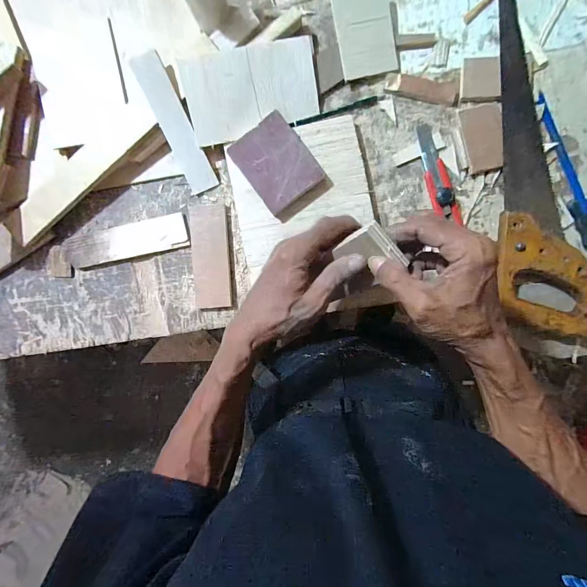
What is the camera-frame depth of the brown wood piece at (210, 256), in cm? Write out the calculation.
Edge pixels: (207, 204), (215, 309)
Actual span parallel to the image plane ≈ 14.1 cm
Apparent span = sqrt((215 - 207)^2 + (309 - 204)^2) = 105 px
Focal length ≈ 320 px
Depth = focal length * actual span / apparent span = 320 * 14.1 / 105 = 43.0 cm
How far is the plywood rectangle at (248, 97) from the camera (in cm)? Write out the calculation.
Edge pixels: (187, 104), (316, 77)
Actual span parallel to the image plane ≈ 16.6 cm
Apparent span = sqrt((316 - 187)^2 + (104 - 77)^2) = 132 px
Depth = focal length * actual span / apparent span = 320 * 16.6 / 132 = 40.2 cm
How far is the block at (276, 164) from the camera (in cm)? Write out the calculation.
Edge pixels: (251, 129), (303, 197)
Actual span parallel to the image plane ≈ 10.6 cm
Apparent span = sqrt((303 - 251)^2 + (197 - 129)^2) = 86 px
Depth = focal length * actual span / apparent span = 320 * 10.6 / 86 = 39.4 cm
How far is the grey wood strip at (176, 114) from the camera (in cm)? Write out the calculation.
Edge pixels: (141, 53), (207, 190)
Actual span parallel to the image plane ≈ 19.3 cm
Apparent span = sqrt((207 - 141)^2 + (190 - 53)^2) = 152 px
Depth = focal length * actual span / apparent span = 320 * 19.3 / 152 = 40.6 cm
